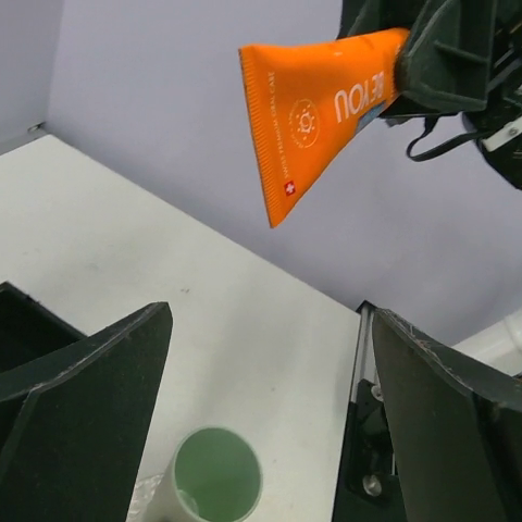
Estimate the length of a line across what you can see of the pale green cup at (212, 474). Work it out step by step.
Actual span ≈ 9.0 cm
Endpoints: (165, 474), (261, 474)
Span in pixels = 261 - 165 = 96 px
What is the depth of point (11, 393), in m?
0.07
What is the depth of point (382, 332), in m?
0.13
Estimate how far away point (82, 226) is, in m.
0.68
